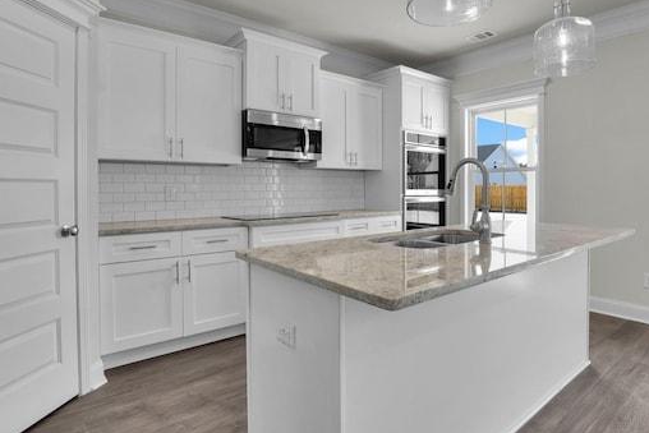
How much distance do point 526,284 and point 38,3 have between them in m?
2.67

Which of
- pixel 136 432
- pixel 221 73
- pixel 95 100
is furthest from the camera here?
pixel 221 73

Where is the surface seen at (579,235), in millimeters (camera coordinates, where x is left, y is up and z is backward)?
(-1334, -100, -1978)

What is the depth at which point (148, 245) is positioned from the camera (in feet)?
9.00

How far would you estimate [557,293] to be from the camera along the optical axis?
2106 millimetres

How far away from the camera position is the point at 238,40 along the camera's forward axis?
333 cm

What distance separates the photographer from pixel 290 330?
4.46 feet

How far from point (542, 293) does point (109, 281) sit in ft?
8.31

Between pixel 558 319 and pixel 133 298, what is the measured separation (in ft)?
8.49

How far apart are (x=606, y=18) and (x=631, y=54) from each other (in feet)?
1.29

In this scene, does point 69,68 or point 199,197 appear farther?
point 199,197

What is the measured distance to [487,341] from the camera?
5.37 feet

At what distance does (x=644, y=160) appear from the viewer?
3.10m

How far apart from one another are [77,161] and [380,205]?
2958 millimetres

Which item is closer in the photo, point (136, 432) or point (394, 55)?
point (136, 432)

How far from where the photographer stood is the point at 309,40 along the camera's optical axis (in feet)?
13.2

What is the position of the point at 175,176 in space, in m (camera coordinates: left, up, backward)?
(1.21, 0.33, -3.37)

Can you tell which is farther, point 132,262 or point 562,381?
point 132,262

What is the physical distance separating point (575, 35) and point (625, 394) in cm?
193

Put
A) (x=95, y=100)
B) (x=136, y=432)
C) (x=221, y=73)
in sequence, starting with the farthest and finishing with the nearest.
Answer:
(x=221, y=73) → (x=95, y=100) → (x=136, y=432)

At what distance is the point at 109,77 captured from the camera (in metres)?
2.77

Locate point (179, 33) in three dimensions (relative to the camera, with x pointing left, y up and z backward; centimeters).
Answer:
(121, 154, -338)

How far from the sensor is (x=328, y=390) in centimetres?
119
